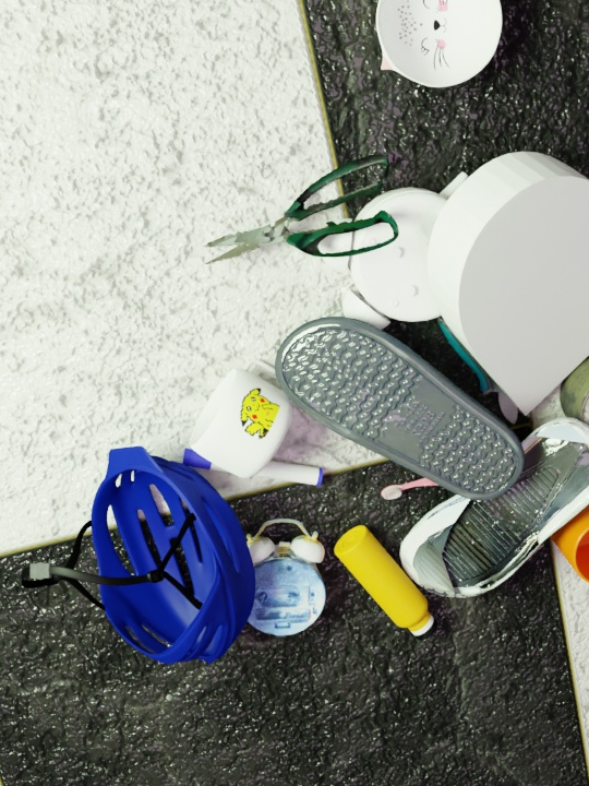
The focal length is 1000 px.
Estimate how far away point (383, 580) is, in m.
1.057
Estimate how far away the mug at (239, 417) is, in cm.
97.8
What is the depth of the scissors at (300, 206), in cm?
94.8
